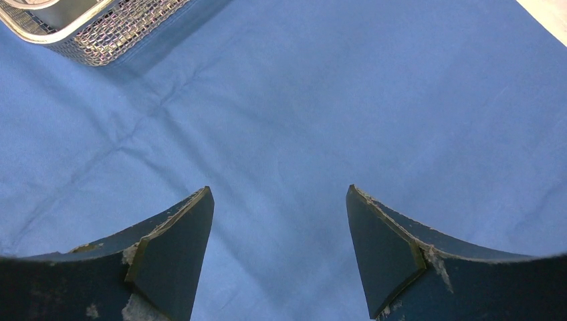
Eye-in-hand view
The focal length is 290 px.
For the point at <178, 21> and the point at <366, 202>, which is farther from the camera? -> The farther one is the point at <178, 21>.
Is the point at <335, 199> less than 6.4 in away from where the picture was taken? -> no
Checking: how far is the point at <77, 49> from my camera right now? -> The depth is 8.9 in.
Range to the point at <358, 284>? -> Estimated at 10.4 in.
